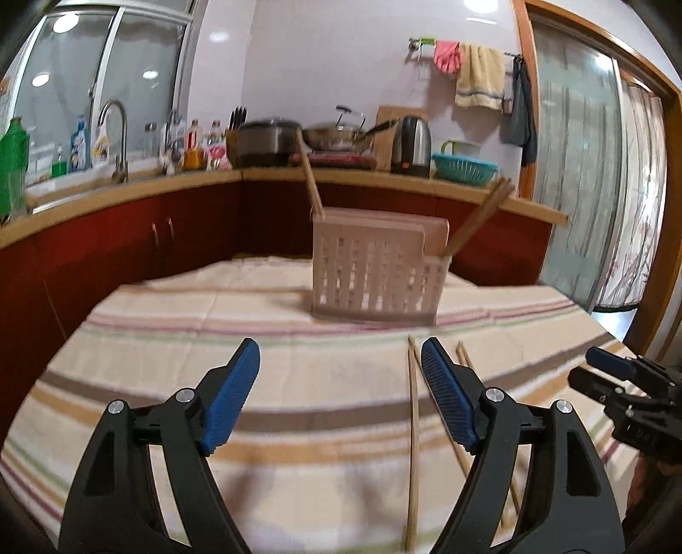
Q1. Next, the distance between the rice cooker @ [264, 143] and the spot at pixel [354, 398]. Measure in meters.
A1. approximately 1.070 meters

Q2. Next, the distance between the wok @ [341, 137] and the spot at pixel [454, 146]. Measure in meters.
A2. approximately 0.472 meters

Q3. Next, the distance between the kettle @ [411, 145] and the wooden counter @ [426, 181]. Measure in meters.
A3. approximately 0.212 meters

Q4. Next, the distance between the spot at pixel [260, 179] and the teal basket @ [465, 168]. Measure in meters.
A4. approximately 0.779 meters

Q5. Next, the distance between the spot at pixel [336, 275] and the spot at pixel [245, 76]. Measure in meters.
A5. approximately 1.801 meters

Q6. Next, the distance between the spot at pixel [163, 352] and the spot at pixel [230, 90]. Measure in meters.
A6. approximately 1.734 meters

